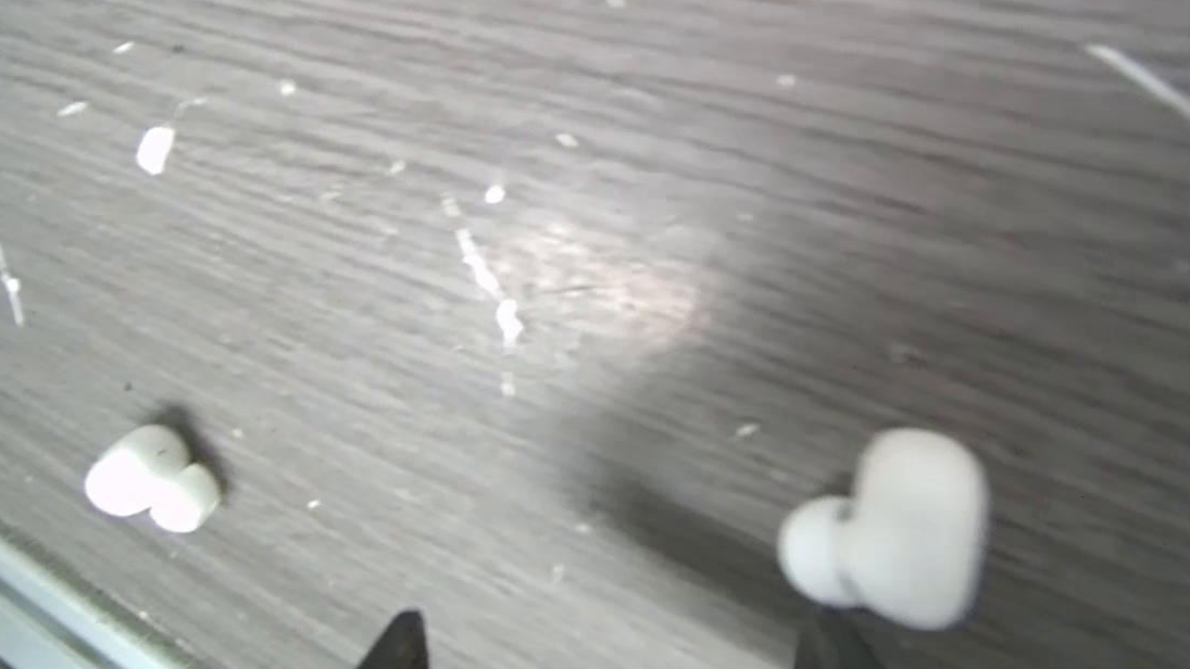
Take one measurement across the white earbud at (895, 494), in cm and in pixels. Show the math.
Real size ≈ 2.3 cm
Opposite edges: (866, 607), (912, 429)
Apparent size = √((912 - 866)² + (607 - 429)²) = 184 px
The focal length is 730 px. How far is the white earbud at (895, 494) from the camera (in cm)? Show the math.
Distance from the camera = focal length × real size / apparent size = 730 × 2.3 / 184 = 9.1 cm
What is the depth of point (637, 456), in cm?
11.2
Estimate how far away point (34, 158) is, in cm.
16.0
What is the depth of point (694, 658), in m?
0.115
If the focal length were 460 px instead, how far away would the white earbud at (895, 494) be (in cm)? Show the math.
Distance from the camera = focal length × real size / apparent size = 460 × 2.3 / 184 = 5.8 cm
